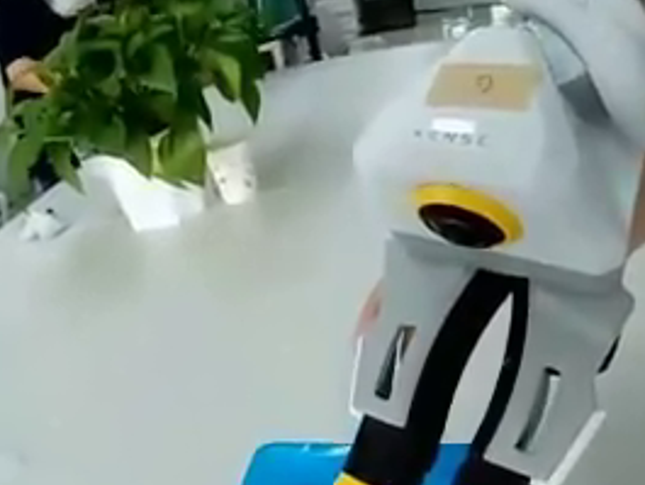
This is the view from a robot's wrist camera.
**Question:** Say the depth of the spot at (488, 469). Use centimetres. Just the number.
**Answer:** 13.6

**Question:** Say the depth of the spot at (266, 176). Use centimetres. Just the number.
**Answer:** 74.8

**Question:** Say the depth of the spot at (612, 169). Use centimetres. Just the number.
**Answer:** 11.5

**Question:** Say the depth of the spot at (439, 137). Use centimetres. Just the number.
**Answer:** 11.1

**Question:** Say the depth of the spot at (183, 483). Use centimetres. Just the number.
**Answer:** 29.3

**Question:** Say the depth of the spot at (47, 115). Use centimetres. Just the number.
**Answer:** 53.9

